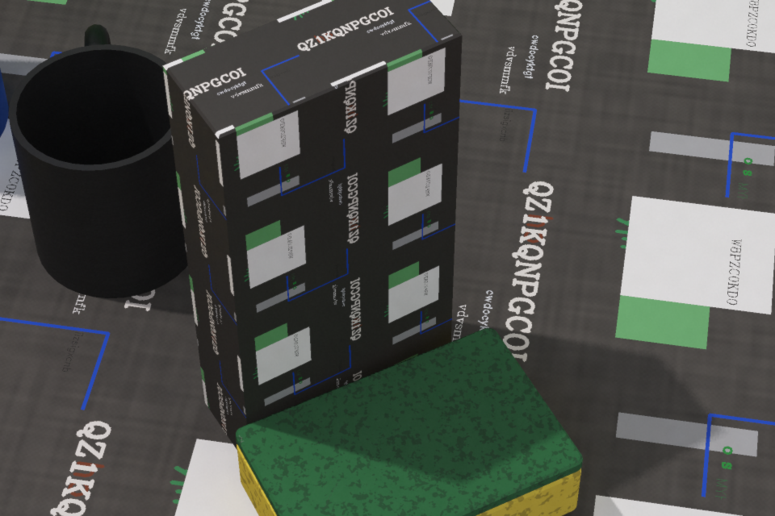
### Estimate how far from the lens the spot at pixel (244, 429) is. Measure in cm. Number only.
71.7

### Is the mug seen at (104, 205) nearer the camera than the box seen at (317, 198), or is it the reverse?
box

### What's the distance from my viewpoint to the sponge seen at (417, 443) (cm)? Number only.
71.2

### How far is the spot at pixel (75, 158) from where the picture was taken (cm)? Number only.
82.4

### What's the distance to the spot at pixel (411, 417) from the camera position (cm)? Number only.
72.0

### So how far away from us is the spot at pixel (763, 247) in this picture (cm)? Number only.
81.7

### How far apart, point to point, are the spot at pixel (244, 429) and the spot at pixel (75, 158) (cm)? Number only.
17.0

